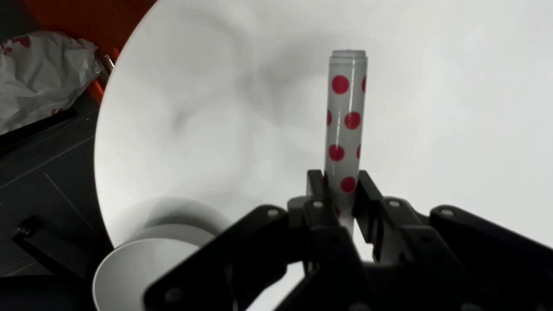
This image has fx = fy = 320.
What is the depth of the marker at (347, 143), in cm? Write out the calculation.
True span ≈ 1.6 cm
Opposite edges: (325, 142), (361, 144)
Apparent span = sqrt((361 - 325)^2 + (144 - 142)^2) = 36 px
Distance = focal length * true span / apparent span = 320 * 1.6 / 36 = 14.2 cm
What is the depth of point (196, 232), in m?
0.350
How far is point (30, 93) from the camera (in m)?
0.847
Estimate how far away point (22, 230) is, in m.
1.213
